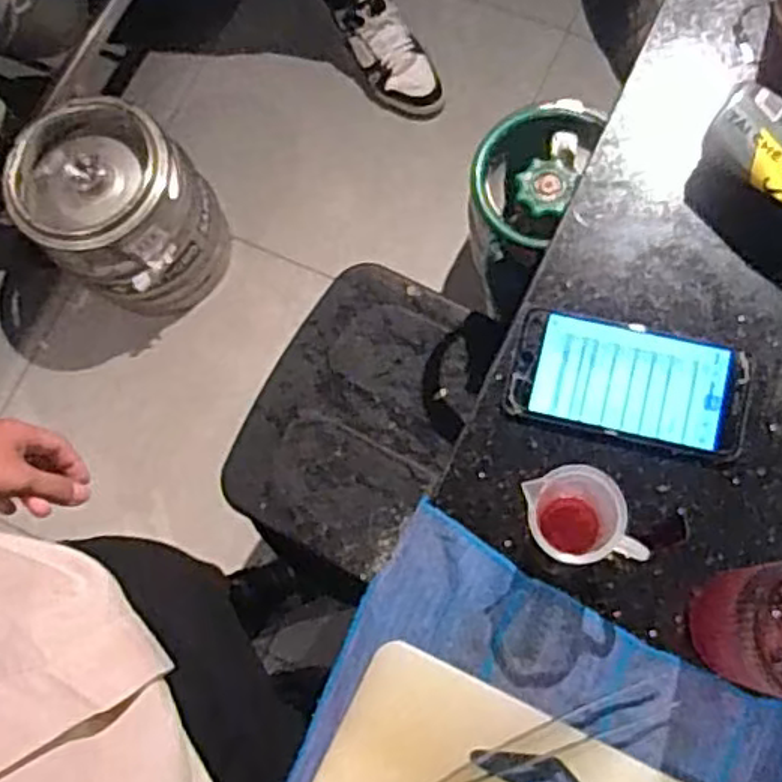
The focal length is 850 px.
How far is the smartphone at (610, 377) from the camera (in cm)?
55.9
